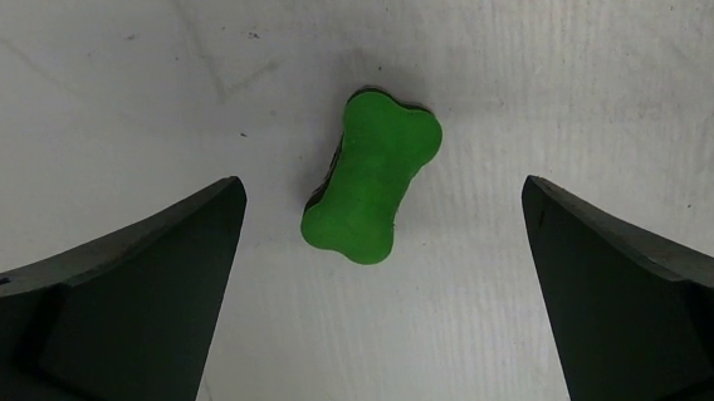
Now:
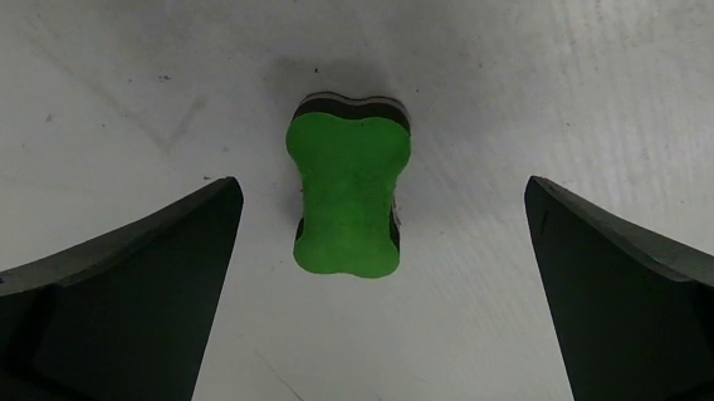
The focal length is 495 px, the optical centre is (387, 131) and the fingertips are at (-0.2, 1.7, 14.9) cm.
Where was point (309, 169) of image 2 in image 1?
[353, 139]
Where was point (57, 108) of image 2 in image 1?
[143, 31]
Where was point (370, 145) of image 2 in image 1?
[410, 132]
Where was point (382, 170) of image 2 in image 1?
[411, 158]
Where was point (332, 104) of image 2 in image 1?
[388, 94]
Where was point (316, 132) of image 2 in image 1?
[371, 109]
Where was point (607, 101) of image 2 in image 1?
[583, 160]
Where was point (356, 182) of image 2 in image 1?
[385, 164]
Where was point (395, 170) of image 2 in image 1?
[421, 161]
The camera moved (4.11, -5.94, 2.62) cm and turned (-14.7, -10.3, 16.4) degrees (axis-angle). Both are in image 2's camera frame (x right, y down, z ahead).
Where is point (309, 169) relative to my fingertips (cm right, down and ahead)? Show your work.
In image 1: (353, 139)
Lens distortion: small
Corrected for the turn = (353, 139) rotated by (14.7, 10.3, -16.4) degrees = (427, 8)
Shift in y = 8 - 169 = -161 px
Pixels from centre = 8 - 131 = -123 px
Depth = (focal length * move down - pixels from centre * move ahead) / shift = (495 * (-5.94) - (-123) * 2.62) / (-161) = (-2940.3 - (-322.26)) / (-161) = -2618.04 / (-161) = 16.3 cm
Right of the camera = (x - centre x) * depth / focal length = (309 - 387) * 16.3 / 495 = -2.6 cm
Down from the camera = (y - centre y) * depth / focal length = (169 - 131) * 16.3 / 495 = 1.3 cm
Offset = (right, down, depth) - fingertips = (-2.6, 1.3, 16.3) - (-0.2, 1.7, 14.9) = (-2.4, -0.4, 1.4) cm
Between the fingers? maybe
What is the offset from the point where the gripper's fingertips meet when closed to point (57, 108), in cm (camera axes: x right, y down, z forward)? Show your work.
In image 1: (143, 31)
Lens distortion: small
Corrected for the turn = (143, 31) rotated by (14.7, 10.3, -16.4) degrees = (197, -34)
Shift in y = -34 - 108 = -142 px
Pixels from centre = -34 - 131 = -165 px
Depth = (focal length * move down - pixels from centre * move ahead) / shift = (495 * (-5.94) - (-165) * 2.62) / (-142) = (-2940.3 - (-432.3)) / (-142) = -2508 / (-142) = 17.7 cm
Right of the camera ~ -12.0 cm
Down from the camera ~ -0.8 cm
Offset = (right, down, depth) - fingertips = (-12.0, -0.8, 17.7) - (-0.2, 1.7, 14.9) = (-11.8, -2.5, 2.8) cm
Between the fingers? no
